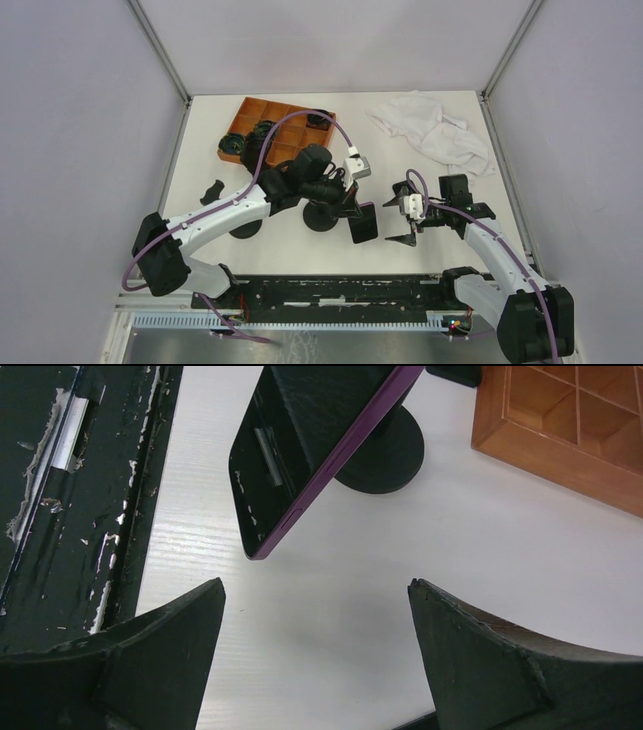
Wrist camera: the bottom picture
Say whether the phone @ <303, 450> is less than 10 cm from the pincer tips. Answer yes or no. Yes.
